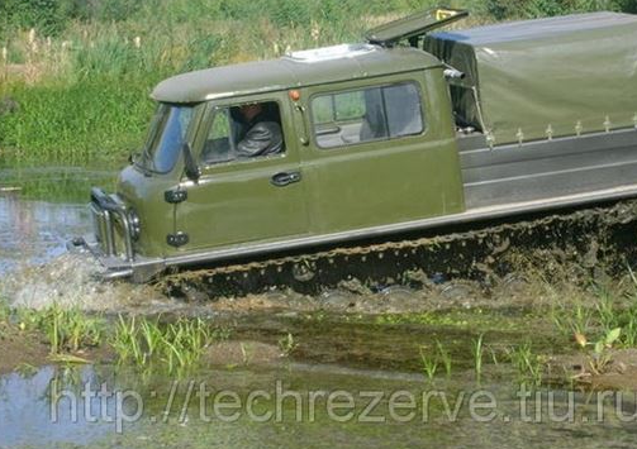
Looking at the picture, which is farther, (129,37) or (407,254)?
(129,37)

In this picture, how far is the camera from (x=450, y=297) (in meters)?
13.4

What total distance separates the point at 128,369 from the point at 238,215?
2.49 meters

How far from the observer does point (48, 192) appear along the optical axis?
2079cm

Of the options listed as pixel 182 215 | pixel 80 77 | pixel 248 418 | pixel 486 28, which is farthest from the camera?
pixel 80 77

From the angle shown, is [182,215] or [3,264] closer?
[182,215]

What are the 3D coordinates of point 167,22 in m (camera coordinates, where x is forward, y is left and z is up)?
(34.79, 3.61, 4.85)

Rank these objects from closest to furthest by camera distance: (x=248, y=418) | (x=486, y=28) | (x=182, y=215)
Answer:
(x=248, y=418)
(x=182, y=215)
(x=486, y=28)

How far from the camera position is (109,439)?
347 inches

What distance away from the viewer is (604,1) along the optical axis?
134 ft

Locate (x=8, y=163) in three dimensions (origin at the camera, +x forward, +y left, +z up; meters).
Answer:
(24.22, 5.16, 1.01)

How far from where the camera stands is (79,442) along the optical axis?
8770 mm

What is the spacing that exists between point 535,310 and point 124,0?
41.6m

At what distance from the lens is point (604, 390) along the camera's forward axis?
9701 mm

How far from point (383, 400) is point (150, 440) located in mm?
1694

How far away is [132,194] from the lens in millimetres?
13017

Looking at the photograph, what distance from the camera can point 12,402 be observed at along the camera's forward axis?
32.1 feet

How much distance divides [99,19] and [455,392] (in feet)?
127

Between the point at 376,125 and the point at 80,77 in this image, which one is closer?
the point at 376,125

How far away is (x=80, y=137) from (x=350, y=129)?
13246mm

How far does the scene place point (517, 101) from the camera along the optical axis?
13.3 metres

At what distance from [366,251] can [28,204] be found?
799 centimetres

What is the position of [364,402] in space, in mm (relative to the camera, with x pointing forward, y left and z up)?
(9593, -301, -1178)
